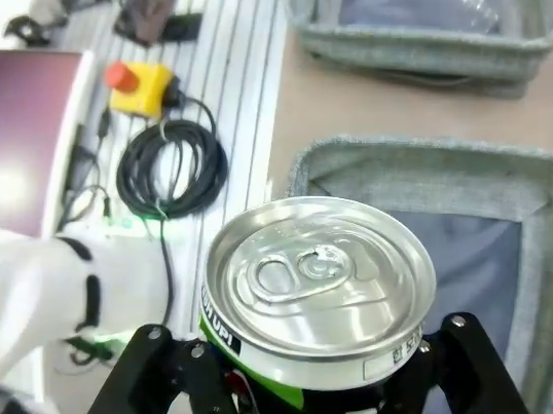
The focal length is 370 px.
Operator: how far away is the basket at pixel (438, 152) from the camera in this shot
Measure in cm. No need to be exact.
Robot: about 25 centimetres
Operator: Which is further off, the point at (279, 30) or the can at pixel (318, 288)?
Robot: the point at (279, 30)
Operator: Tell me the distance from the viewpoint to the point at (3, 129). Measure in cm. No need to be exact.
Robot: about 52 centimetres
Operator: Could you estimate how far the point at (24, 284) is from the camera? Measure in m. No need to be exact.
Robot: about 0.27 metres
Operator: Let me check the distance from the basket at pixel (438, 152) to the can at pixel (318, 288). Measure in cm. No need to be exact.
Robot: about 19 centimetres
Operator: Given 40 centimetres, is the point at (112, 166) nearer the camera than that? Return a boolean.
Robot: false
